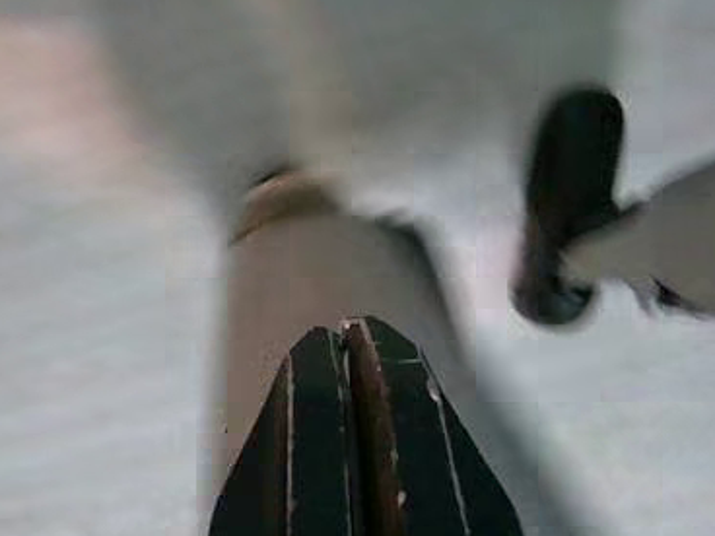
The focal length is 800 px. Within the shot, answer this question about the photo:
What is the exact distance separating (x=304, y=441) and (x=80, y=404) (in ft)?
1.814

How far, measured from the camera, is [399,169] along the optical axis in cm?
58.3

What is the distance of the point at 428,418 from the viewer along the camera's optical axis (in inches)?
3.22

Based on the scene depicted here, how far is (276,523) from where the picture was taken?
0.071 metres

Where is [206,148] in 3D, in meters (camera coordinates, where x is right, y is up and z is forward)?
(-0.107, 0.086, 0.559)

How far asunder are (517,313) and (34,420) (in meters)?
0.373

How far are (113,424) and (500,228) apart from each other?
12.74 inches

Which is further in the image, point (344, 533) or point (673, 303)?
point (673, 303)

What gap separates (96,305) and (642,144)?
418 mm

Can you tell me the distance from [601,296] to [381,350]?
1.824 feet

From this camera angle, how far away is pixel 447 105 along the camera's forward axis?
58.1cm

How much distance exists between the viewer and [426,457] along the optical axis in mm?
77

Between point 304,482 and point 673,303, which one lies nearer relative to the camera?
point 304,482

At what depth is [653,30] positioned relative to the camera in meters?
0.588

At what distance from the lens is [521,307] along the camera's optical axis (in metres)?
0.612

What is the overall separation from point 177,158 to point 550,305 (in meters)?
0.294

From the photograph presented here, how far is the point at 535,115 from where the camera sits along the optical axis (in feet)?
1.937

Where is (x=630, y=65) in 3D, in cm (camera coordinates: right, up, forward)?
(19.7, 14.8, 59.1)

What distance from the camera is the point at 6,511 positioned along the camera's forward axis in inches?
23.72

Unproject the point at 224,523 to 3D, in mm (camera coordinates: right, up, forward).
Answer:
(-12, -23, 73)
